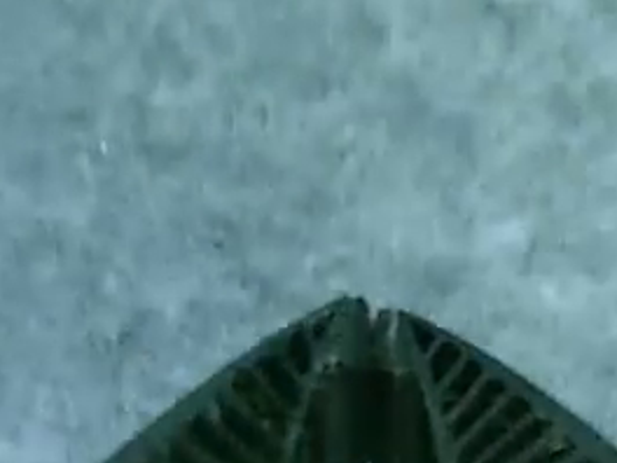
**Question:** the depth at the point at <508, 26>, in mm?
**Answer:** 167 mm

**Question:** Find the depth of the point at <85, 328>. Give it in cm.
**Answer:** 16.6 cm

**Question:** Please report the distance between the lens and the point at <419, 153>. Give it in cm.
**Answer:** 16.6 cm

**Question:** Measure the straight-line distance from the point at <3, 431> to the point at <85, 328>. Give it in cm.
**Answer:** 1.8 cm

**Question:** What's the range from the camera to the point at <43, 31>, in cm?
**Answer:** 17.0 cm

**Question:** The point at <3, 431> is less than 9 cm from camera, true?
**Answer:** No

